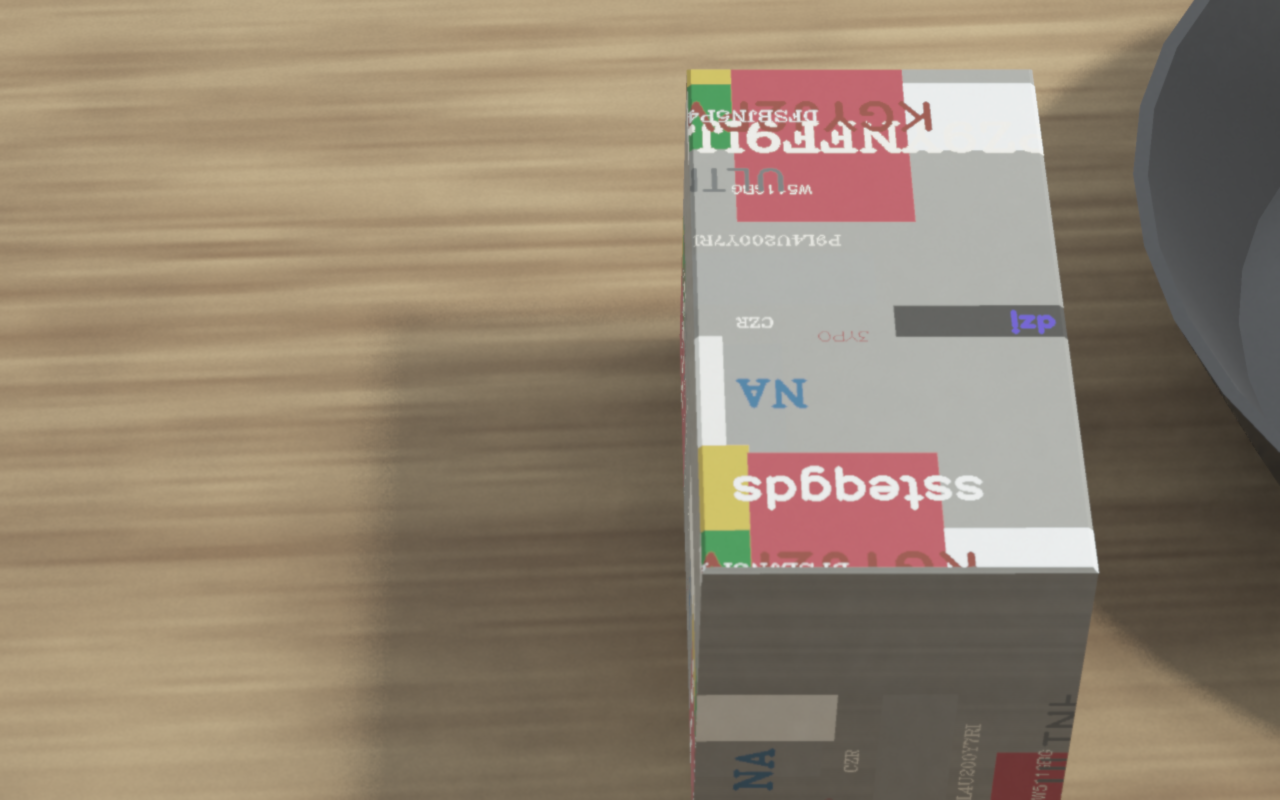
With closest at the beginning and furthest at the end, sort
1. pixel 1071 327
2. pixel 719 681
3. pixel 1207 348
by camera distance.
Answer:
pixel 719 681
pixel 1207 348
pixel 1071 327

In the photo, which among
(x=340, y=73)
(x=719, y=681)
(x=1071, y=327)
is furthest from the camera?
(x=340, y=73)

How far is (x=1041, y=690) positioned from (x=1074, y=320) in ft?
0.470

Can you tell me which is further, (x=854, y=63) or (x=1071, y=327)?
(x=854, y=63)

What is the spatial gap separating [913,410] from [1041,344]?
2.9cm

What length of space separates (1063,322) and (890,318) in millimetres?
32

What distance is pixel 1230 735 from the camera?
0.663m

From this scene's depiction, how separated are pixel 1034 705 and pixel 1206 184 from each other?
16.2 cm

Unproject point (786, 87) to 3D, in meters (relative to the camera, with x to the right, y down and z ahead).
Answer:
(0.029, -0.061, 0.674)

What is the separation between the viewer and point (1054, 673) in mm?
611

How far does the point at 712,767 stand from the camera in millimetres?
630

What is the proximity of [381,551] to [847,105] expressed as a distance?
12.9cm

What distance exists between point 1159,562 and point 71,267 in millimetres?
241

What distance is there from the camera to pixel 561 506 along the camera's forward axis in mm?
701

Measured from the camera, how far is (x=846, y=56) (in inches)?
31.33

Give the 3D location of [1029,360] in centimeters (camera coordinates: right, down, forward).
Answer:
(7.0, -0.7, 62.4)

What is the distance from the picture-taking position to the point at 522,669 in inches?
26.47

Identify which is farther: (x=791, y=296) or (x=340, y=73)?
(x=340, y=73)

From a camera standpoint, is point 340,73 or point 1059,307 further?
point 340,73

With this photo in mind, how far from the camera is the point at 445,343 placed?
732mm

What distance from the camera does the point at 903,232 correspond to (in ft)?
2.121

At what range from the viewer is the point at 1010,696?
61.6 centimetres

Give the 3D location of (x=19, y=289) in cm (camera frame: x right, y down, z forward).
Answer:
(-13.3, -2.4, 74.2)
